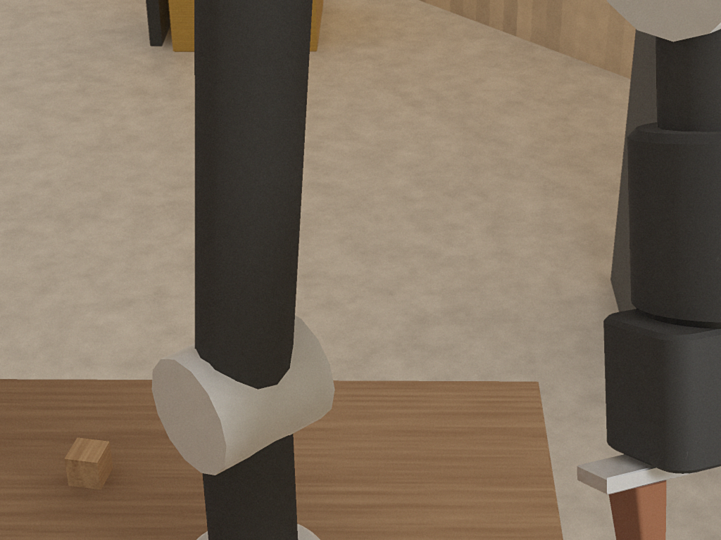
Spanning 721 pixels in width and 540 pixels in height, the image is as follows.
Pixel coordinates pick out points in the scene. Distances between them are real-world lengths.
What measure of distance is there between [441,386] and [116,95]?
261.5 centimetres

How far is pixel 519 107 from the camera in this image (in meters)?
3.376

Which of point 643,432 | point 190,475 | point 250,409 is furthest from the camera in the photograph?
point 190,475

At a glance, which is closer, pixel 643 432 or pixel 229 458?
pixel 643 432

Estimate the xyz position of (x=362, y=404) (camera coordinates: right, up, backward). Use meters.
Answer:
(0.002, -0.098, -0.977)

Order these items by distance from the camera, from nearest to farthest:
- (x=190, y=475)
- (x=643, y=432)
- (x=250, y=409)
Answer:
1. (x=643, y=432)
2. (x=250, y=409)
3. (x=190, y=475)

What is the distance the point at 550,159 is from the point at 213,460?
8.206 feet

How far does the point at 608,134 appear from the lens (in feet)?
10.612

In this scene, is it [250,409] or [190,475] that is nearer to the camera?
[250,409]

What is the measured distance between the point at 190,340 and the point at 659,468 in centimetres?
207.8

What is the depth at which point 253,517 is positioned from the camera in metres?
0.739

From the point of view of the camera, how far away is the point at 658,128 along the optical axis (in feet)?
1.539

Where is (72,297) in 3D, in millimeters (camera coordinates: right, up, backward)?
(-563, -54, -2626)

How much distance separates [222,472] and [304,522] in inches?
6.24

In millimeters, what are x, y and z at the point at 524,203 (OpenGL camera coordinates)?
(358, 145, -2940)

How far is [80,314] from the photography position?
257.4 centimetres

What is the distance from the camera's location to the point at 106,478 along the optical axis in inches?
35.74

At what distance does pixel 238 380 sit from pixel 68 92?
2927 millimetres

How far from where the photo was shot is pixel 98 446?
0.902 m

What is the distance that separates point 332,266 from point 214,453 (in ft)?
6.648

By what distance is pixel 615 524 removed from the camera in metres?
0.477

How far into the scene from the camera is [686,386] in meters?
0.447

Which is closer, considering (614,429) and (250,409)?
(614,429)
